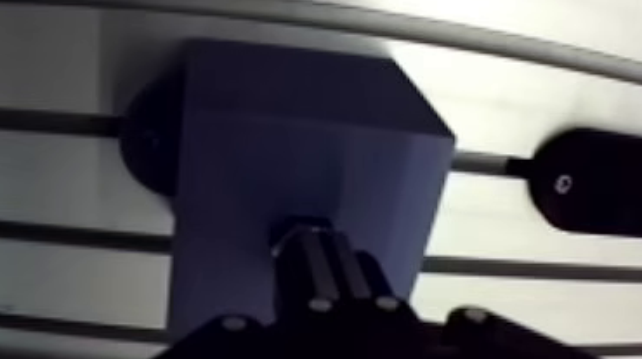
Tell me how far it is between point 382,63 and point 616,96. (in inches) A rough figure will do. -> About 4 in apart.
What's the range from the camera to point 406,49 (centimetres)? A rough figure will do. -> Estimated at 24 cm.
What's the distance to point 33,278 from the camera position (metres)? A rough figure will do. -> The camera is 0.26 m from point 33,278.
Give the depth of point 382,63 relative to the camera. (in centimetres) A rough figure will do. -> I'd estimate 23 cm.
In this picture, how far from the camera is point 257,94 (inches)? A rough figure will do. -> The depth is 7 in.
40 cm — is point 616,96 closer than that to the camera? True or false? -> true
